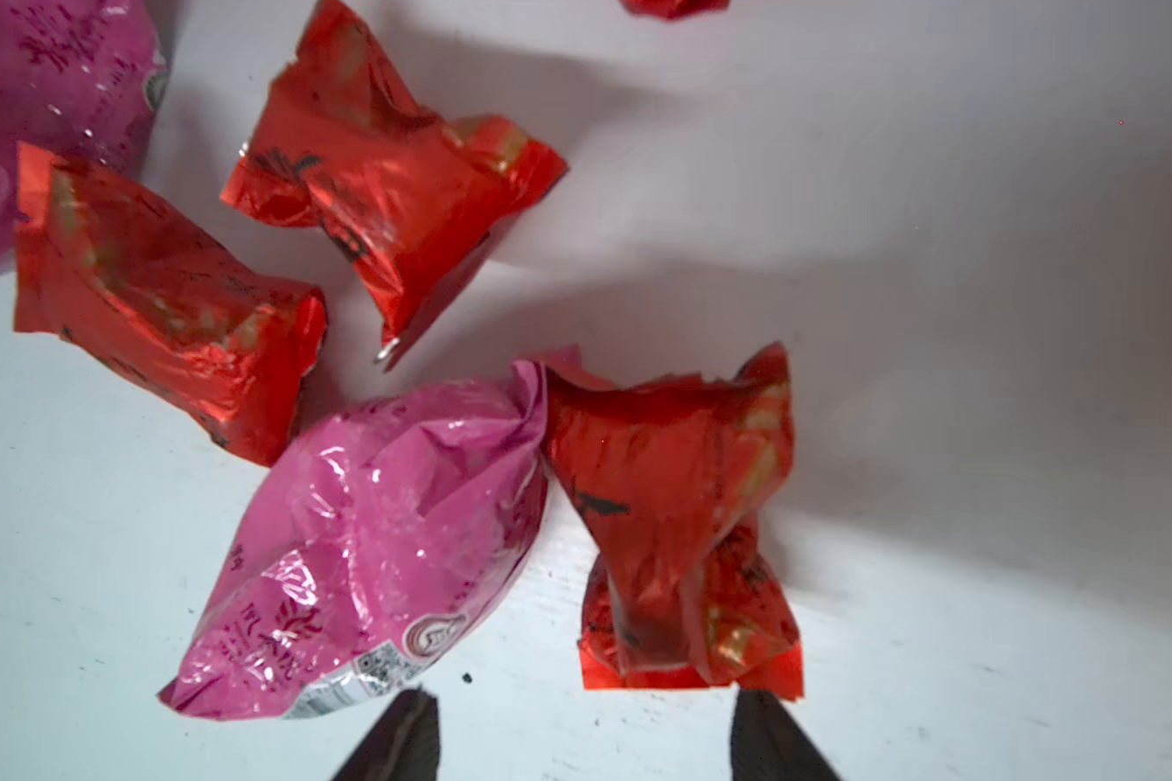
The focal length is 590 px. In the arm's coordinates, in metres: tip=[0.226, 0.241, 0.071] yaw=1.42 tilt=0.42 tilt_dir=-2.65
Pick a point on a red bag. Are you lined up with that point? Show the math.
Red bag: at (682, 520)
Going straight down, the gripper lands at: (636, 555)
Error right in the picture ≈ 0.014 m
Error up in the picture ≈ 0.025 m
Picture right, in the arm's axes = (cos(yaw), sin(yaw)) = (cos(1.42), sin(1.42)) = (0.150, 0.989)
Picture up, in the arm's axes = (-sin(yaw), cos(yaw)) = (-0.989, 0.150)
Move = error right × picture right + error up × picture up = 0.014 × (0.150, 0.989) + 0.025 × (-0.989, 0.150) = (-0.023, 0.018) m
New position = tip + move = (0.226, 0.241) + (-0.023, 0.018) = (0.203, 0.259) m
Length of the move = √((-0.023)² + 0.018²) = 0.029 m
Lined up (within 0.02 m)? 0.029 ≥ 0.02, so no
